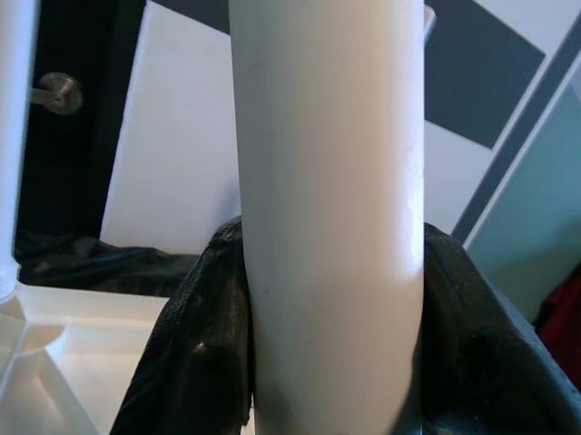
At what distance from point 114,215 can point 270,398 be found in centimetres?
58.6

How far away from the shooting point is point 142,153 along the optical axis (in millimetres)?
557

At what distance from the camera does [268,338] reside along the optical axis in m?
0.064

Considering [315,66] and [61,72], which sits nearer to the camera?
[315,66]

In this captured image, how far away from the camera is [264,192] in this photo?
0.203 feet

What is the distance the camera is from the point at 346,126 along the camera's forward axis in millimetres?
57

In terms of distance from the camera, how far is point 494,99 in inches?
33.33

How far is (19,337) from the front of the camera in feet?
1.075

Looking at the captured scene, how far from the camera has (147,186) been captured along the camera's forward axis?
0.581 meters

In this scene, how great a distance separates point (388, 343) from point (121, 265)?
59.4cm

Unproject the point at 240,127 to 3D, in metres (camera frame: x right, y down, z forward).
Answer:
(-0.010, -0.016, 0.066)

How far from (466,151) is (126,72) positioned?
2.475 ft

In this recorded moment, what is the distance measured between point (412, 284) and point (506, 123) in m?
0.996

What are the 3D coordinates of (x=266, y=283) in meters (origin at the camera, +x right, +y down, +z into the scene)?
(-0.005, 0.011, 0.063)

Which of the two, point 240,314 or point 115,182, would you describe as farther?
point 115,182

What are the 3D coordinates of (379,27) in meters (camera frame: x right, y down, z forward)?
(0.013, -0.030, 0.057)

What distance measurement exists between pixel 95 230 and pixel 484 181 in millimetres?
904

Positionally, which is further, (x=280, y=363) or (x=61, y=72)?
(x=61, y=72)

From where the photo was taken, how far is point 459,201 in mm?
948

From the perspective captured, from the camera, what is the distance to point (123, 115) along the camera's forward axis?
52.5 centimetres
